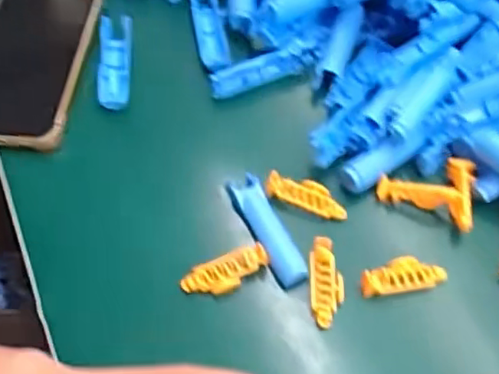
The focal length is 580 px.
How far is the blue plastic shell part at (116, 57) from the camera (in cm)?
39.7
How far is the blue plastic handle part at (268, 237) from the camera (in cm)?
34.2
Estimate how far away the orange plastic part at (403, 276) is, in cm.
32.7
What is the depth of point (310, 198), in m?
0.346
